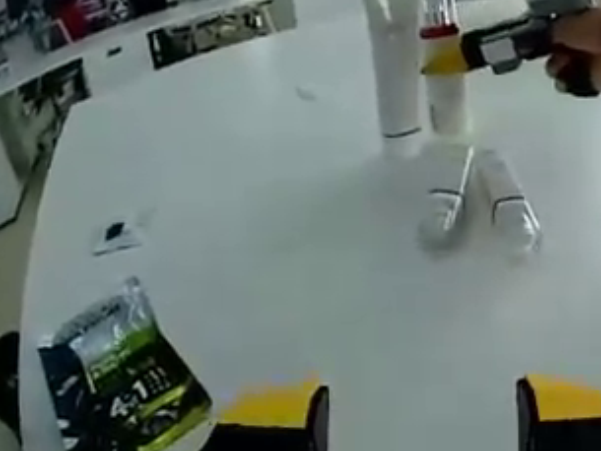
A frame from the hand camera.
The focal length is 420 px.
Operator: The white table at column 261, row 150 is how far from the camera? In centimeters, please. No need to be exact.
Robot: 49 centimeters
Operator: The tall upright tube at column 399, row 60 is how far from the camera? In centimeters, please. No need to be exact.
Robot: 36 centimeters
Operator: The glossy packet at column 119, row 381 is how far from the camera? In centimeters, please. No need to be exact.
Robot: 26 centimeters
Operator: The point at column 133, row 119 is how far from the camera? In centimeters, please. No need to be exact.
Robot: 69 centimeters
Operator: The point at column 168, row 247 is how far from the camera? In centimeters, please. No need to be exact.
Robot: 37 centimeters
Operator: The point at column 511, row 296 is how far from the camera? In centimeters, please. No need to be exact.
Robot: 25 centimeters
